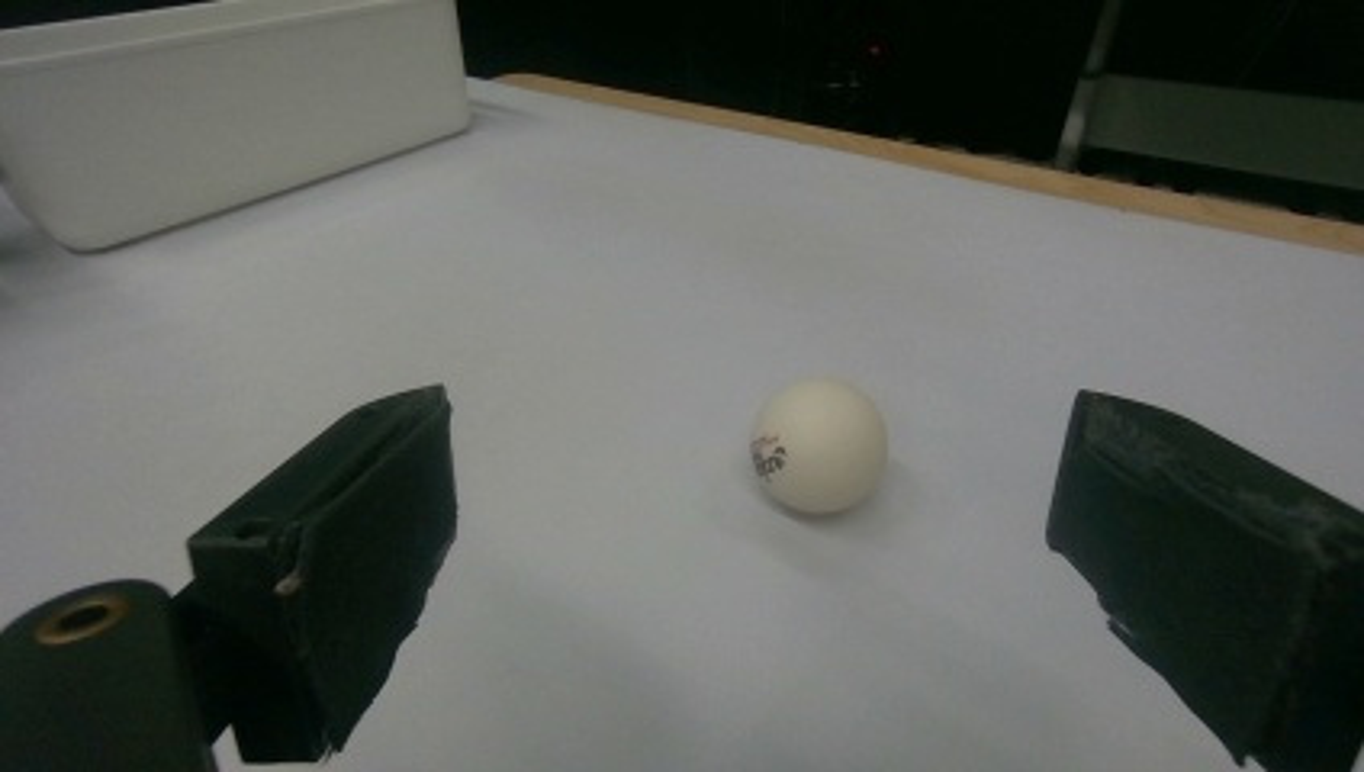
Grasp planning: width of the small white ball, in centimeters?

About 3.8 centimeters across.

